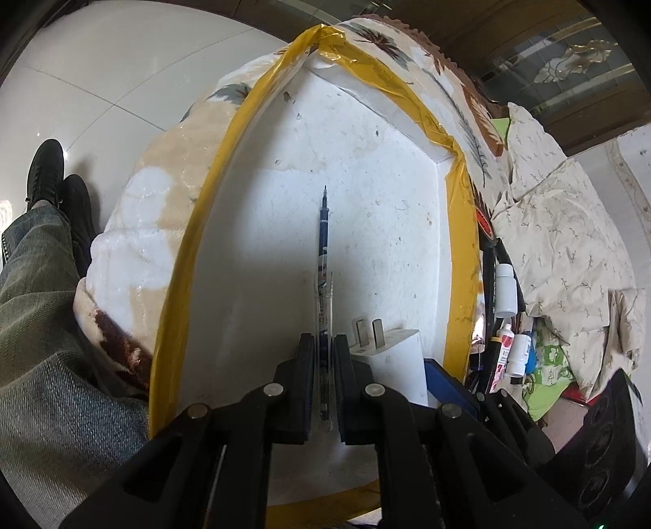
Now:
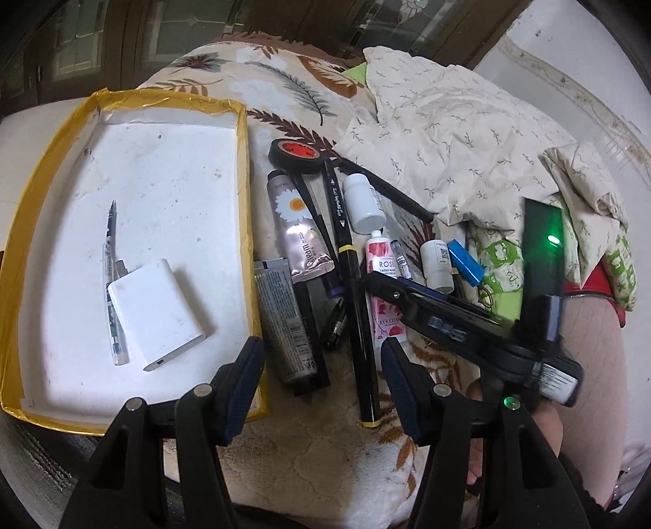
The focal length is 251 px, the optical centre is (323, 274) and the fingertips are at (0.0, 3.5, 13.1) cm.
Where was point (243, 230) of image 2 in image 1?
[462, 312]
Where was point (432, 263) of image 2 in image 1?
[519, 354]
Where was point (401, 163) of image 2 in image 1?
[526, 256]
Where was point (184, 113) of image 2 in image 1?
[407, 121]
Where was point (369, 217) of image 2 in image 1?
[508, 312]
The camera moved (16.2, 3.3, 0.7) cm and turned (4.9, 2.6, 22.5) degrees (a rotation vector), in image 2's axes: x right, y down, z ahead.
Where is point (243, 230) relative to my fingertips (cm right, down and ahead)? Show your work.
Same point in image 1: (462, 312)
Lens distortion: too large to triangulate
Estimated depth ≈ 16.9 cm
Right of the camera ≈ -5.7 cm
Down from the camera ≈ -3.1 cm
Offset = (right, down, depth) - fingertips = (-5.7, -3.1, 16.9) - (0.0, 3.5, 13.1) = (-5.7, -6.6, 3.8) cm
Between the fingers? no
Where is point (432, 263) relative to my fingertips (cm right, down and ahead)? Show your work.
Same point in image 1: (519, 354)
Lens distortion: too large to triangulate
Estimated depth ≈ 24.9 cm
Right of the camera ≈ 11.7 cm
Down from the camera ≈ -1.2 cm
Offset = (right, down, depth) - fingertips = (11.7, -1.2, 24.9) - (0.0, 3.5, 13.1) = (11.7, -4.7, 11.8) cm
Between the fingers? no
